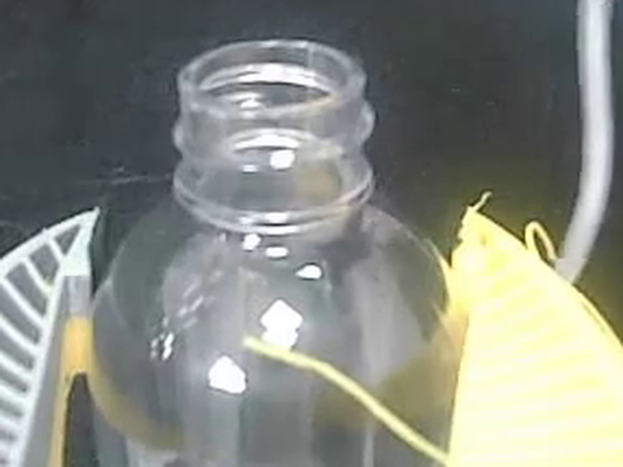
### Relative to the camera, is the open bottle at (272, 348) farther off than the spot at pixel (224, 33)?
No

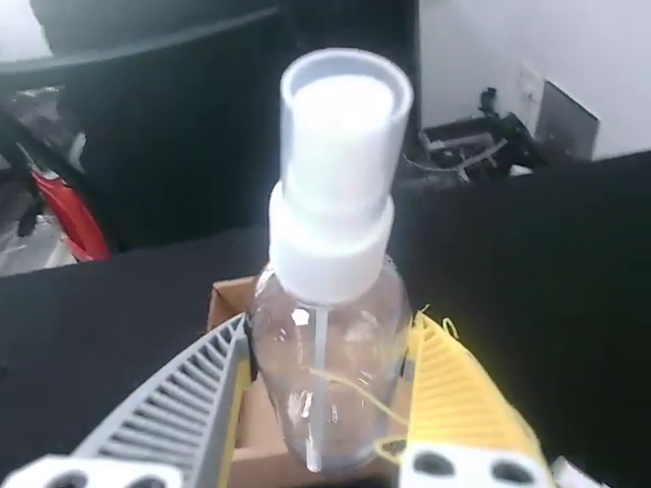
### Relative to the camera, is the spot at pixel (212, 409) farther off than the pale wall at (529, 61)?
No

